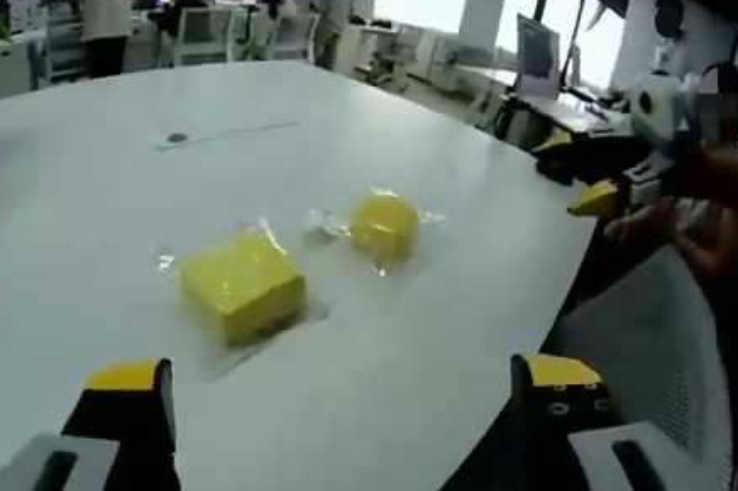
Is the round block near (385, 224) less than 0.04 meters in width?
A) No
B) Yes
A
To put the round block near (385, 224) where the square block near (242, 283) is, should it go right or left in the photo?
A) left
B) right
A
